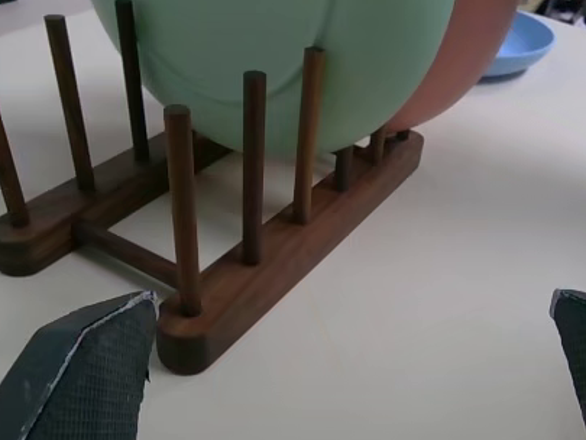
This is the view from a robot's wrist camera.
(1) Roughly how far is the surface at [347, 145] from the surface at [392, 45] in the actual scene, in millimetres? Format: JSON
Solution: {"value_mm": 55}
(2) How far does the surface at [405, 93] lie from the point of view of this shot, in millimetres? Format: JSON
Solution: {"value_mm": 234}
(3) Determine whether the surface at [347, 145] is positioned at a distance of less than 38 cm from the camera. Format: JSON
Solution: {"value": true}
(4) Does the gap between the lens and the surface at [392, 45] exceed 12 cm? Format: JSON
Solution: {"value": true}
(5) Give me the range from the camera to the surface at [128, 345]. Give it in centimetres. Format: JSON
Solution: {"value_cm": 8.9}
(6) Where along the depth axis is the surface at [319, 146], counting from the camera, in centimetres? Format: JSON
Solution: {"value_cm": 25.8}
